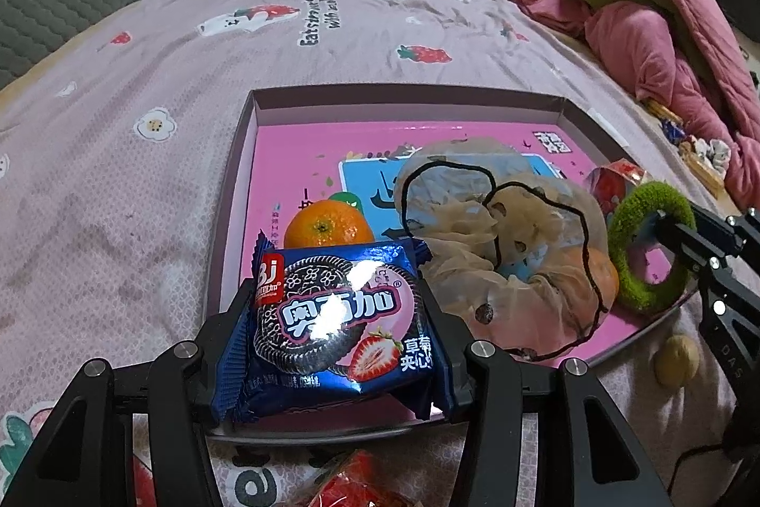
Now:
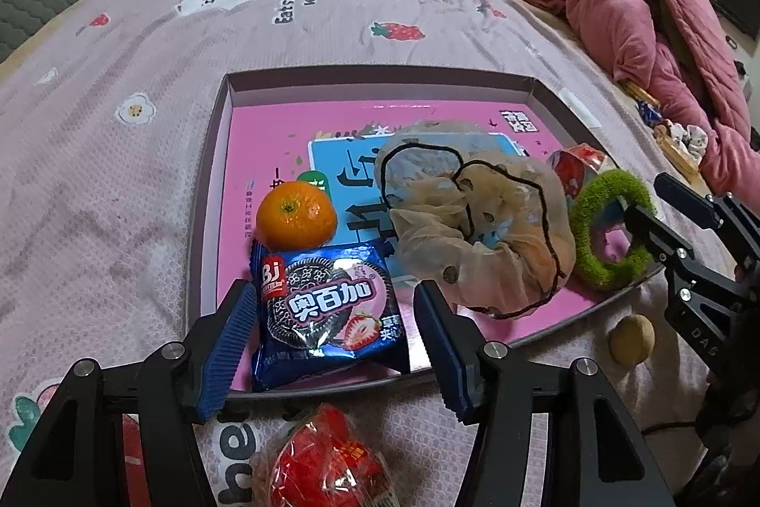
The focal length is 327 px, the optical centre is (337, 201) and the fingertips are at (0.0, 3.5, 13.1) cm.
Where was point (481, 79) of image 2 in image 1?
[512, 99]
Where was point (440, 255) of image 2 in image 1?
[470, 290]
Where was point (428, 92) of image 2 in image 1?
[460, 112]
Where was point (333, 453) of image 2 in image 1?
out of view
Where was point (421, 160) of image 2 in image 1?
[448, 181]
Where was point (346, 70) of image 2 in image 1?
[375, 88]
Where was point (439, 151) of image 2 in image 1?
[468, 171]
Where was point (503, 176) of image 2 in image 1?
[540, 200]
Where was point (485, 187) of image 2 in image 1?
[517, 213]
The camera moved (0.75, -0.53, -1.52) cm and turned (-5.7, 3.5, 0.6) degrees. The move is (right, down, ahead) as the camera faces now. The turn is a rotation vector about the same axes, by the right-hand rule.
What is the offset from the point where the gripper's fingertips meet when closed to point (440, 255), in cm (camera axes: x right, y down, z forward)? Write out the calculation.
Same point in image 1: (470, 290)
Lens distortion: too large to triangulate
Estimated depth ≈ 13.8 cm
Right of the camera ≈ 4.5 cm
Down from the camera ≈ 2.4 cm
Offset = (right, down, depth) - fingertips = (4.5, 2.4, 13.8) - (0.0, 3.5, 13.1) = (4.5, -1.1, 0.7) cm
Between the fingers? maybe
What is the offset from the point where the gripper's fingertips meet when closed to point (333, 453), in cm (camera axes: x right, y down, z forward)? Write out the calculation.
Same point in image 1: out of view, so can't triangulate
Estimated depth ≈ 8.1 cm
Right of the camera ≈ -0.1 cm
Down from the camera ≈ 8.0 cm
Offset = (right, down, depth) - fingertips = (-0.1, 8.0, 8.1) - (0.0, 3.5, 13.1) = (-0.1, 4.5, -5.0) cm
Between the fingers? no
